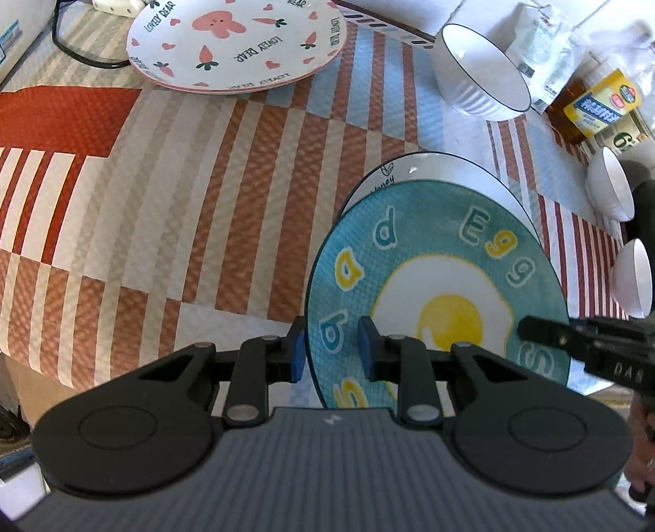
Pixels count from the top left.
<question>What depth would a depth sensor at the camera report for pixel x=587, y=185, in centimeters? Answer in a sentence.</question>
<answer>Pixel x=587, y=185 sits about 33.6 cm away.</answer>
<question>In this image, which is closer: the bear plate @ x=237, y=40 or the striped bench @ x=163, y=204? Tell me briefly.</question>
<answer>Going with the striped bench.</answer>
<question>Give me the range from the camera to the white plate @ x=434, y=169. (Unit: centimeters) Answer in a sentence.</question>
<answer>That's 19.0 cm.</answer>
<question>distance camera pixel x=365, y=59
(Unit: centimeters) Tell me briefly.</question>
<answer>25.4 cm from the camera.</answer>
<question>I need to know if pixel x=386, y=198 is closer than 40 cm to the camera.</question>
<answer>Yes</answer>
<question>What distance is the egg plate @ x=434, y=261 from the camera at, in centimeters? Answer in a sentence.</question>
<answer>The camera is 18.9 cm from the egg plate @ x=434, y=261.</answer>
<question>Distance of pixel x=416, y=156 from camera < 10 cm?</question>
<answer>No</answer>
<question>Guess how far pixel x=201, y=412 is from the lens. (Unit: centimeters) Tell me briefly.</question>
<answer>6.0 cm, roughly.</answer>
